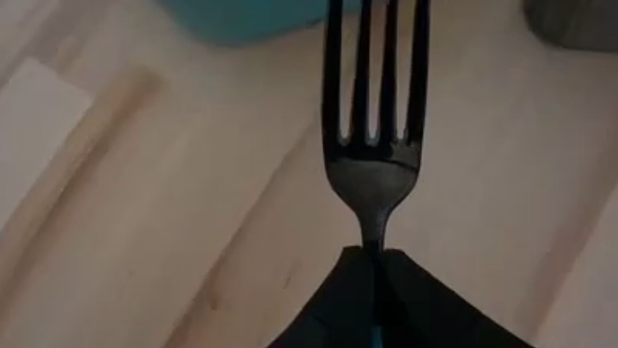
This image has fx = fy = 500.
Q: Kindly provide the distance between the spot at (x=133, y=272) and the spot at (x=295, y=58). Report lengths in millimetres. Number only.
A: 125
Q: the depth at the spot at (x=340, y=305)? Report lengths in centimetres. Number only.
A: 7.5
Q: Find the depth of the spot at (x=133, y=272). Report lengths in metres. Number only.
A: 0.227
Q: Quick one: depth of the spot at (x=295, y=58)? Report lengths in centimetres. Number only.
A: 24.3
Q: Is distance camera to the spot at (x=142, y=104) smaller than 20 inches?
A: Yes.
